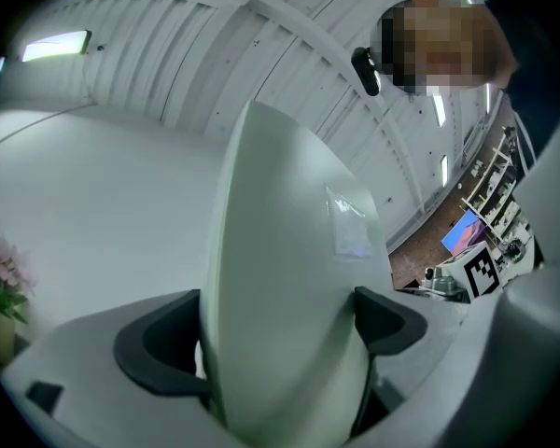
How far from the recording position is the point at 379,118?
143.4cm

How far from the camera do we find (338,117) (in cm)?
141.3

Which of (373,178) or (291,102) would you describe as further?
(373,178)

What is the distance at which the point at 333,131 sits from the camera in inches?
60.29

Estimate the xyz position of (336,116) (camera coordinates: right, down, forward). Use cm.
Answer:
(68.4, -131.8, 140.1)

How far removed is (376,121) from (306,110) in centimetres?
112.3

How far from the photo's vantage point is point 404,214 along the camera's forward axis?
331.4cm

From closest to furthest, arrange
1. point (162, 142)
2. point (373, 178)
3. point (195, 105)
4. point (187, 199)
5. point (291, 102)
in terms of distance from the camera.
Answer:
point (187, 199) < point (162, 142) < point (195, 105) < point (291, 102) < point (373, 178)

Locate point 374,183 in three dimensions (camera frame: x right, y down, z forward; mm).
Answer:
(1792, -773, 2316)

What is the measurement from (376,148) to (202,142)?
2403 mm

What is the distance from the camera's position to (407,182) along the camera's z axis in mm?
2468

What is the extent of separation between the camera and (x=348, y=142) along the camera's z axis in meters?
1.681

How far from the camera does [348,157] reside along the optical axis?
184.9cm

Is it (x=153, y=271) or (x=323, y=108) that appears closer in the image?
(x=153, y=271)

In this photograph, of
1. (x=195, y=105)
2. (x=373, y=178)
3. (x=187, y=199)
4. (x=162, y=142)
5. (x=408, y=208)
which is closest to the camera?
(x=187, y=199)

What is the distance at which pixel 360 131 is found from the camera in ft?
5.209

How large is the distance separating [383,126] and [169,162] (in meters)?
2.562

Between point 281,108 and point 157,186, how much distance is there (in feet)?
4.542

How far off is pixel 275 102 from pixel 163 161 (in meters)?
1.212

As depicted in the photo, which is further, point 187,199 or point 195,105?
point 195,105

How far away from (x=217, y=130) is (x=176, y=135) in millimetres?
434

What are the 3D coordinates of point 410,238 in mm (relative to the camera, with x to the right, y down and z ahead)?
(4506, 502, 3828)

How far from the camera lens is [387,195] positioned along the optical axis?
2.627 meters
